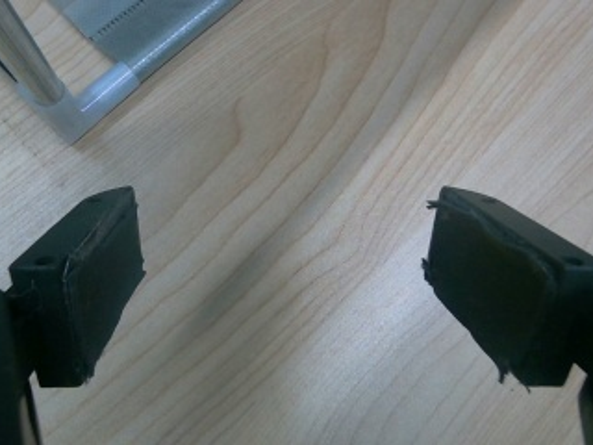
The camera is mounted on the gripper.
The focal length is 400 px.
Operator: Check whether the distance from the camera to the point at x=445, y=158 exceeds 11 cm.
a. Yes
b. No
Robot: a. Yes
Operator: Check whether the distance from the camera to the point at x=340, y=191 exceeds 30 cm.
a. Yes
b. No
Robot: b. No
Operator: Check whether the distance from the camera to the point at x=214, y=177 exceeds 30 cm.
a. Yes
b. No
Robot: b. No
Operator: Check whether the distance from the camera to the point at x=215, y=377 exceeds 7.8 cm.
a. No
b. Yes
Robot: b. Yes
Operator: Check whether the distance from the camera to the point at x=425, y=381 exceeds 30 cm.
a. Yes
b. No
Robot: b. No
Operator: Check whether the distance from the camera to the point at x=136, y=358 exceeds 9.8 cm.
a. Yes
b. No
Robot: a. Yes
